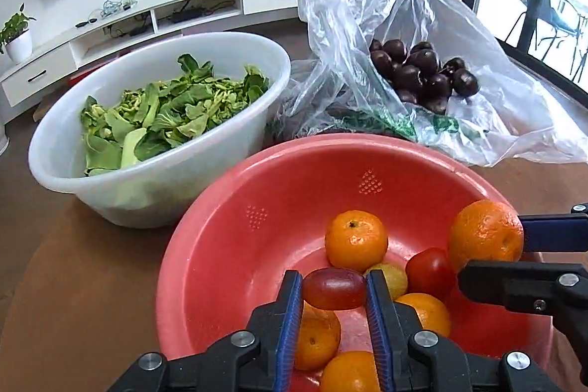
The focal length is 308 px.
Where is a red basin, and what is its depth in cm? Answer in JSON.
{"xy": [223, 232], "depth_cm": 16.0}
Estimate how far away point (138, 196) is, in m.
0.16
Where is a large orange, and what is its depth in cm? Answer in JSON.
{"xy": [485, 235], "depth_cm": 11.8}
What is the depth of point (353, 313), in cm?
17.6
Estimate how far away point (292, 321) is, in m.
0.09
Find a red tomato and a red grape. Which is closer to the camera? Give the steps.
Red tomato: at (429, 272), depth: about 16.9 cm
Red grape: at (334, 288), depth: about 11.7 cm
Compare the depths: 11.7 < 16.9
Answer: red grape
